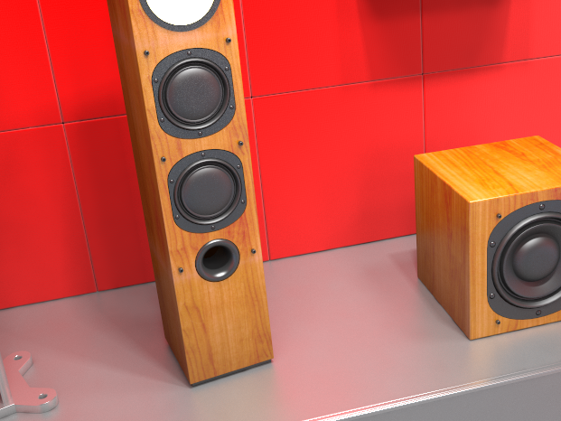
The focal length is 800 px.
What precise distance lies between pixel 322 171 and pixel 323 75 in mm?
281

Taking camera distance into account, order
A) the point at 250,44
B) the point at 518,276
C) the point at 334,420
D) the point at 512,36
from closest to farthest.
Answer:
the point at 334,420 → the point at 518,276 → the point at 250,44 → the point at 512,36

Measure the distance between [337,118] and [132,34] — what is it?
2.84 ft

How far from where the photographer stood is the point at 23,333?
214 cm

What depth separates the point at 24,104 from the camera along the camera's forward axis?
208cm

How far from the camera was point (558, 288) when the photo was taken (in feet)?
6.24

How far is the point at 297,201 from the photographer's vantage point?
7.67 feet

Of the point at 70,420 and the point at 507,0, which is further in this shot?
the point at 507,0

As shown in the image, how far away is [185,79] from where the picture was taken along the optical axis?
1.58m

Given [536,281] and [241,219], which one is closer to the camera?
[241,219]

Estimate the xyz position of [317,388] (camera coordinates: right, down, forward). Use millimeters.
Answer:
(83, 394, 1783)

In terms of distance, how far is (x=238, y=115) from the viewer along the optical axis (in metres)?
1.66

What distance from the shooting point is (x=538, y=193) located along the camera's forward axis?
1.78 metres

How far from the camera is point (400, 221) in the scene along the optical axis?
2.44 metres

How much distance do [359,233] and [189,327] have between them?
803mm

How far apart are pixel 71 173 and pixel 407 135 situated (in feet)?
3.12

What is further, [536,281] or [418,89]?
[418,89]

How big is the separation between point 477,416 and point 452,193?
1.65 ft

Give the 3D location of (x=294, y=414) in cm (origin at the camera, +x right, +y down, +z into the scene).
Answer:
(3, 43, 171)

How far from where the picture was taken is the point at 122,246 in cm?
228

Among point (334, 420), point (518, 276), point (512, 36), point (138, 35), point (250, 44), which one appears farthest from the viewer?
point (512, 36)

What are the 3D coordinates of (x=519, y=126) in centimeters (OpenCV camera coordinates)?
(73, -26, 240)

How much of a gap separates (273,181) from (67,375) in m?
0.77
